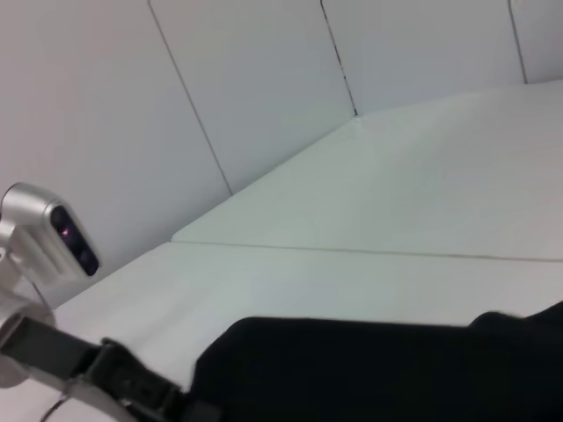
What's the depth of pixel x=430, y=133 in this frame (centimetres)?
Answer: 93.4
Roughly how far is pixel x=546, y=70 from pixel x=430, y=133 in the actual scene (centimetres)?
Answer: 23.4
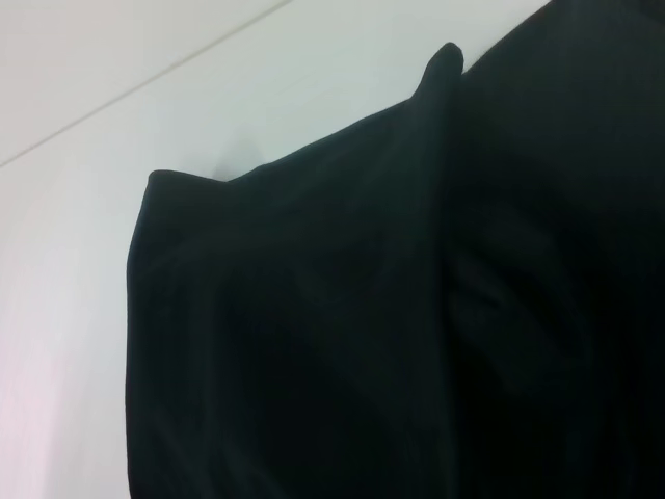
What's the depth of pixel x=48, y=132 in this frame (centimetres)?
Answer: 56.5
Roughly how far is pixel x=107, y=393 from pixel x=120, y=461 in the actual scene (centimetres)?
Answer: 4.6
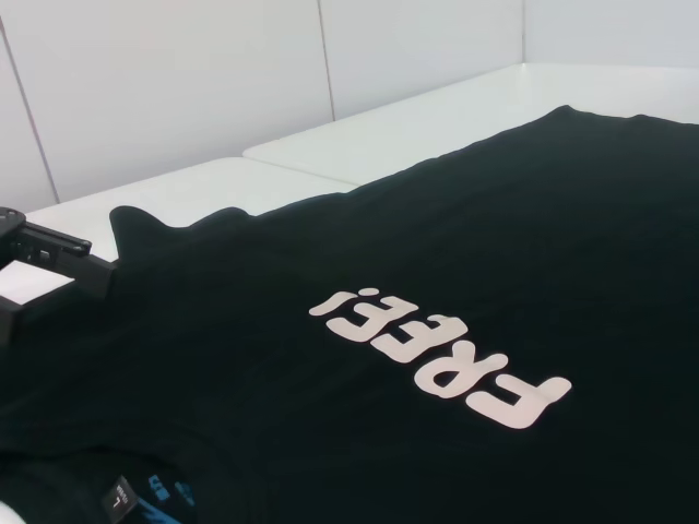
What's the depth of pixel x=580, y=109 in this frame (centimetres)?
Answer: 82.8
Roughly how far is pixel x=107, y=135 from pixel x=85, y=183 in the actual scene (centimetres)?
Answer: 6.4
